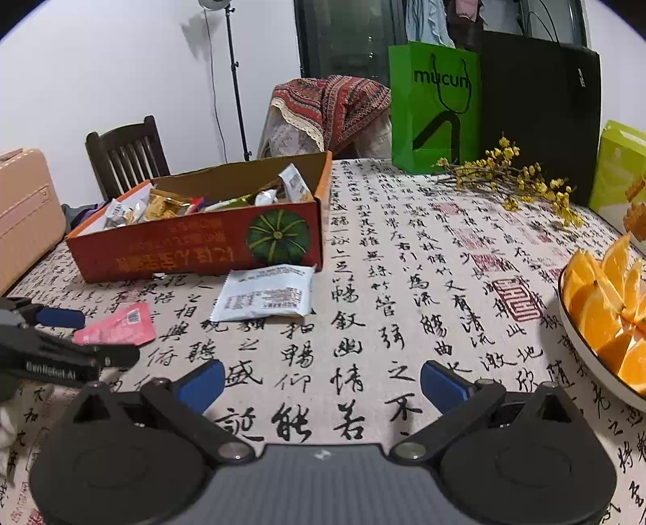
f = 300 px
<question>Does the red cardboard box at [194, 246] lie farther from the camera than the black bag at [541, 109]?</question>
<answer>No.</answer>
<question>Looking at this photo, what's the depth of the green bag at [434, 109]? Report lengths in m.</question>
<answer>The camera is 0.463 m from the green bag at [434, 109].</answer>
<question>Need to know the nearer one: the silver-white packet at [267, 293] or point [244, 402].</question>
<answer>Point [244, 402] is in front.</answer>
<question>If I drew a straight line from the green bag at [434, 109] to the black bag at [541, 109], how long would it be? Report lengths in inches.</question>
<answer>Roughly 8.5 in.</answer>
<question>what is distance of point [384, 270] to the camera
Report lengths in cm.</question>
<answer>About 27.9 cm from the camera.</answer>
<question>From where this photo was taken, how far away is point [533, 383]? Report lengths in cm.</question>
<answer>Looks like 15.9 cm.</answer>
